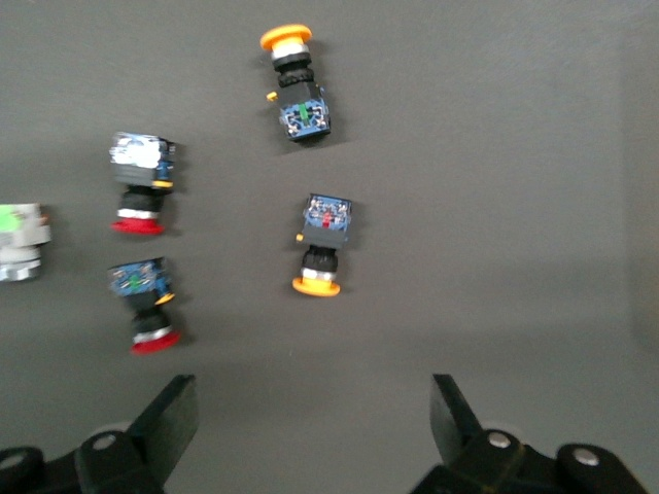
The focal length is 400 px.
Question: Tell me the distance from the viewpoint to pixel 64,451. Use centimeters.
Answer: 37.6 centimeters.

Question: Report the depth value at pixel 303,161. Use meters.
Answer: 0.326 meters.

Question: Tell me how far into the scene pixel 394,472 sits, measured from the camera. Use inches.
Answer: 14.6 inches.

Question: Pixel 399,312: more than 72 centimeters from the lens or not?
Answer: No.

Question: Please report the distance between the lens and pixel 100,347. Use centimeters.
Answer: 35.8 centimeters.

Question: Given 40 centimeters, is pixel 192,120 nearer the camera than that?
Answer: Yes.

